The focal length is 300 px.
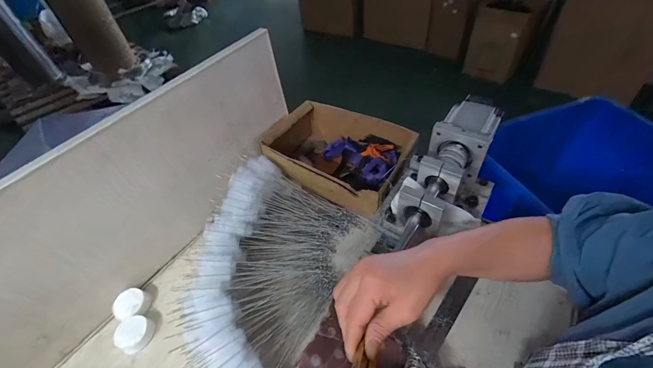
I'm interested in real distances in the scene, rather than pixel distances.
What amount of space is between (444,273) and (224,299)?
29.9 cm

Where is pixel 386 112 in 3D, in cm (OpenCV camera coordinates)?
(17.6, -21.1, 89.2)

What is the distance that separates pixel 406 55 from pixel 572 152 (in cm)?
55.5

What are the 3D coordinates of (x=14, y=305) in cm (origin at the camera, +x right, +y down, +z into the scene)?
(-40.2, 15.7, 39.1)

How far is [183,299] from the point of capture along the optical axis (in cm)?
43.1

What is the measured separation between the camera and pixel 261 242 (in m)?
0.52

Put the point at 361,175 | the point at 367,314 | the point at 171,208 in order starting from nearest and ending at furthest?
the point at 367,314, the point at 171,208, the point at 361,175

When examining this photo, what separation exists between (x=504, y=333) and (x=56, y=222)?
0.64 meters

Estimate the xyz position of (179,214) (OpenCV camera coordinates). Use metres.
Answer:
(-0.260, 0.054, 0.535)

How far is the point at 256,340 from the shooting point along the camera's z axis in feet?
1.38

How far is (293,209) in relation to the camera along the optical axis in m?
0.57

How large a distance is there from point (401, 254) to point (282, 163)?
35.5 centimetres

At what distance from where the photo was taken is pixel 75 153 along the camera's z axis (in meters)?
0.39

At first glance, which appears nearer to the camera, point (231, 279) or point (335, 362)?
point (335, 362)

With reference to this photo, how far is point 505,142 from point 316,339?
2.139ft

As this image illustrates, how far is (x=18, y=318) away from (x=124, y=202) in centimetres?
18.9

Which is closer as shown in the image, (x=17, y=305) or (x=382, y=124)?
(x=17, y=305)

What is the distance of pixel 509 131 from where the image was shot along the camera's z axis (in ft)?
2.42

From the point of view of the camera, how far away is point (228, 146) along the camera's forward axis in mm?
575

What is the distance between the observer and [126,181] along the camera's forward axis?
44.9cm

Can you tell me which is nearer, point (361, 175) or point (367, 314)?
point (367, 314)

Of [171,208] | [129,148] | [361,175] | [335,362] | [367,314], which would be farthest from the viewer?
[361,175]

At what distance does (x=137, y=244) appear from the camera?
501 mm
